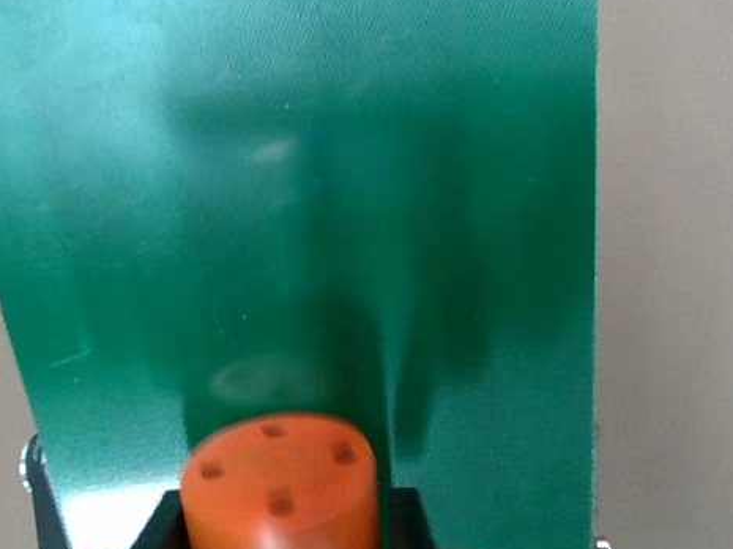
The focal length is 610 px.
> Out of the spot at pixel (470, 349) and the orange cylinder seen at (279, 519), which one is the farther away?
the spot at pixel (470, 349)
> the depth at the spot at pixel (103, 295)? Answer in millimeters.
144 mm
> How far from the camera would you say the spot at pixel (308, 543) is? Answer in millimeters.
122 mm
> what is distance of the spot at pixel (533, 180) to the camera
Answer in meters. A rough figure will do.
0.14 m
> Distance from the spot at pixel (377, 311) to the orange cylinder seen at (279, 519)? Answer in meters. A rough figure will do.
0.05 m
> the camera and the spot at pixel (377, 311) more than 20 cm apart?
no
